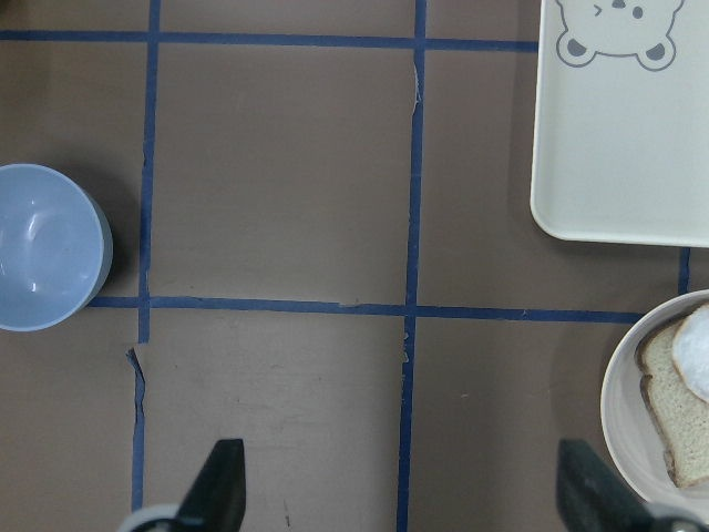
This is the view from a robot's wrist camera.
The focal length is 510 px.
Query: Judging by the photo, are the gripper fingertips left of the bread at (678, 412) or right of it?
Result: left
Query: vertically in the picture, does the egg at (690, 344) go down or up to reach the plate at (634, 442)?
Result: down
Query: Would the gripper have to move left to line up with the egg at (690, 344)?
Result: no
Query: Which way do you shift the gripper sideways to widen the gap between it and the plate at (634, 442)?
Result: left
